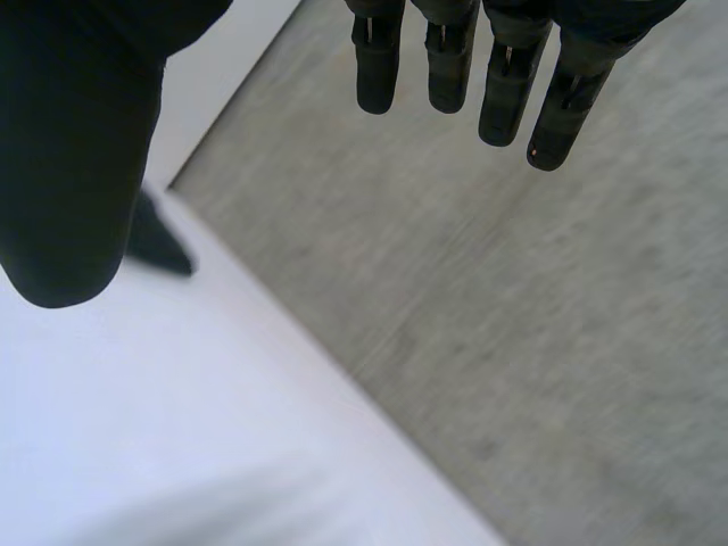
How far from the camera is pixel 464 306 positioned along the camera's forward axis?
64.1cm

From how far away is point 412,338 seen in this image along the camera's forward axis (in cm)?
66.2

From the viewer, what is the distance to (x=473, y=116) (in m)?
0.694

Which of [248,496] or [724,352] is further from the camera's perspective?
[724,352]

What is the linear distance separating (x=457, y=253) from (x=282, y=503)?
0.423 metres

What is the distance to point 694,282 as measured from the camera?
0.535m

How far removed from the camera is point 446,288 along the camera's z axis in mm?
657

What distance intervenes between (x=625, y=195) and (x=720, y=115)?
145 mm

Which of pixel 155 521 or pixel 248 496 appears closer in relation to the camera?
pixel 155 521

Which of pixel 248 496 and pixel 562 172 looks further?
pixel 562 172

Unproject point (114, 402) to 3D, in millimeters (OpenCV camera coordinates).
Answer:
(-181, 98, 328)

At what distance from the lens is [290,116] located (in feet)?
2.761

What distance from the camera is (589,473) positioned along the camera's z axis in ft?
1.768

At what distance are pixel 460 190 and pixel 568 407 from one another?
1.100ft

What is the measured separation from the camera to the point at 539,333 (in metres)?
0.594

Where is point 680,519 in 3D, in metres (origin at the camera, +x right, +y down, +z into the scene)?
(0.358, 0.279, 0.496)

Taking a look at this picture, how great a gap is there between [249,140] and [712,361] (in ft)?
2.632

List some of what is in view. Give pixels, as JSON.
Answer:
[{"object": "dark garment", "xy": [159, 246]}]
